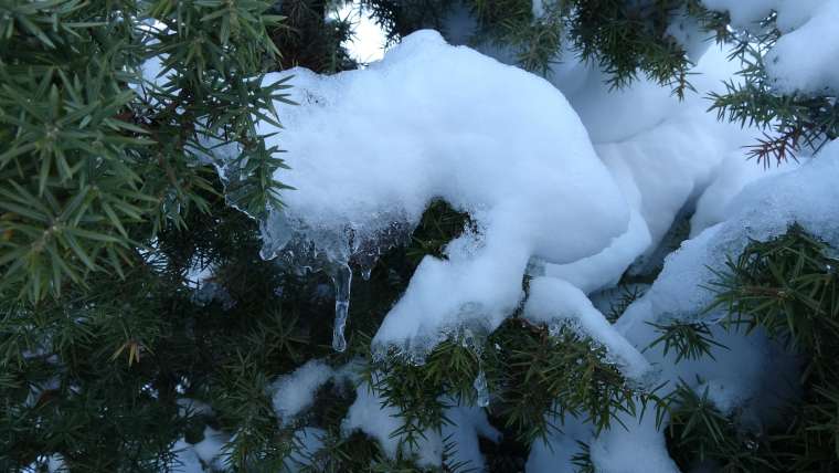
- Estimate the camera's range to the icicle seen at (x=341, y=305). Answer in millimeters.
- 443 mm
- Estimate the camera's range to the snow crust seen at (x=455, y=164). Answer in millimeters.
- 430 mm
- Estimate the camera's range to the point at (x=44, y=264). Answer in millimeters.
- 273 mm
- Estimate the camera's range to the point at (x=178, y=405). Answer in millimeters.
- 571 mm
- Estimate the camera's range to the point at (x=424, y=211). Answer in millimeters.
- 441 mm
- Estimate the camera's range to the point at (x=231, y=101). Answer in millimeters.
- 336 mm
